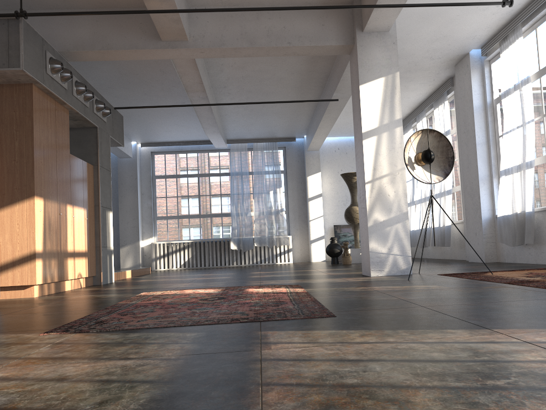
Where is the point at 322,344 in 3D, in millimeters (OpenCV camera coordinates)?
(223, 627, 2182)

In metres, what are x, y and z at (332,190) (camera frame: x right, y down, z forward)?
(1.92, -0.48, 15.80)

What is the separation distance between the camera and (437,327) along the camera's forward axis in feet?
8.02

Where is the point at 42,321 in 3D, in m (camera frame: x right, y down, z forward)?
(-1.70, 0.86, 3.66)

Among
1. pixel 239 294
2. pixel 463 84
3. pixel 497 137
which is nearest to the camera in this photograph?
pixel 239 294

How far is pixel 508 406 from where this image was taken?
1227 mm

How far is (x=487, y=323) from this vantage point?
246cm

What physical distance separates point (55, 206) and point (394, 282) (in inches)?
185

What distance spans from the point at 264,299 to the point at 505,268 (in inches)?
169

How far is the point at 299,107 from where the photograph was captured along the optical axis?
40.5ft

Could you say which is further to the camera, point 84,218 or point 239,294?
point 84,218

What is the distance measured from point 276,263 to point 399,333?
1293 cm

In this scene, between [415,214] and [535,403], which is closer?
[535,403]

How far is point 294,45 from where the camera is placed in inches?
281

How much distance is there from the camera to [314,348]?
6.91 feet

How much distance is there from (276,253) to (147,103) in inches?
242

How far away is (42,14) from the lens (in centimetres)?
589

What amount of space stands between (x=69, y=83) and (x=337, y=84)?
4635 mm

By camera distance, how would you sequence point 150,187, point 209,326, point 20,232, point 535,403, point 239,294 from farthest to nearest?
point 150,187 > point 20,232 > point 239,294 > point 209,326 > point 535,403

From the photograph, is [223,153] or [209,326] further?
[223,153]

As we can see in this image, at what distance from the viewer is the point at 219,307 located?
3.85 meters

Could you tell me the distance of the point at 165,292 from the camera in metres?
5.55

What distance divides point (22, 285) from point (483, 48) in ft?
27.6
